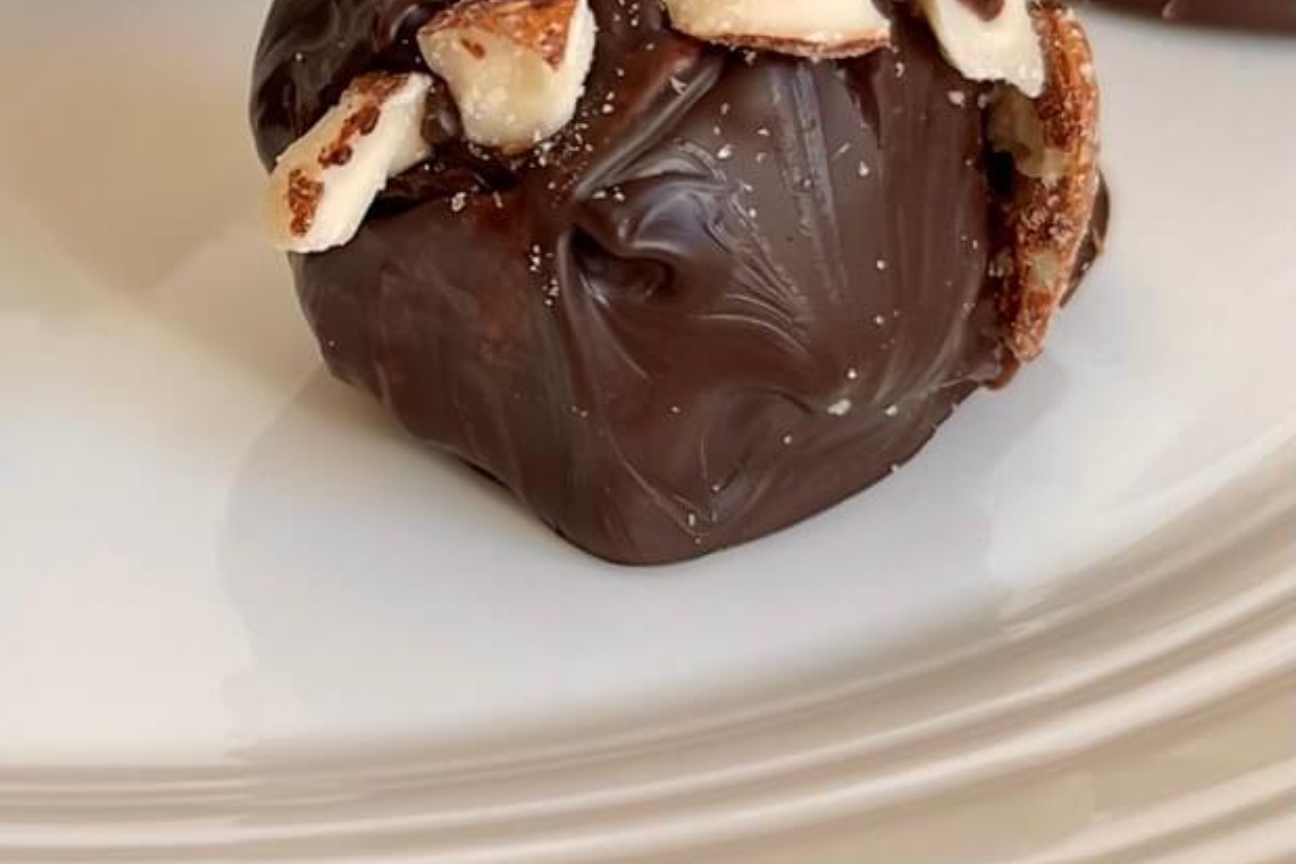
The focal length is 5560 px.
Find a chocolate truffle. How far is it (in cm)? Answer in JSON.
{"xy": [668, 143], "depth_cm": 19.9}
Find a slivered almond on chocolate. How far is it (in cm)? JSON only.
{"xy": [1045, 180], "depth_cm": 20.7}
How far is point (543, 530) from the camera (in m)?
0.209
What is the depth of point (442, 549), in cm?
20.8
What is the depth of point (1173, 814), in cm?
19.3
